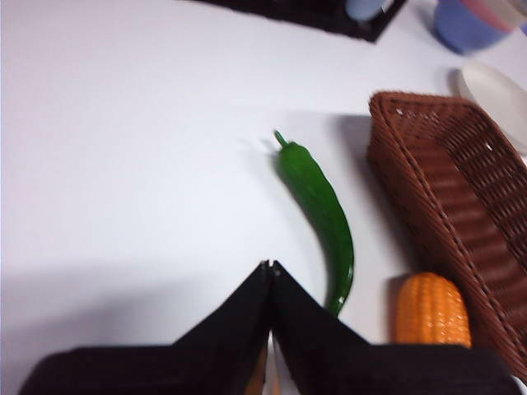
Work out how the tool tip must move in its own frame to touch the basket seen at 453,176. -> right 21.8 cm / down 6.1 cm / forward 31.3 cm
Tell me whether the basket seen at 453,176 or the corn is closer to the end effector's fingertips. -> corn
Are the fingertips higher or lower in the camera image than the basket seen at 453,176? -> lower
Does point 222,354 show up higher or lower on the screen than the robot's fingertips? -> lower
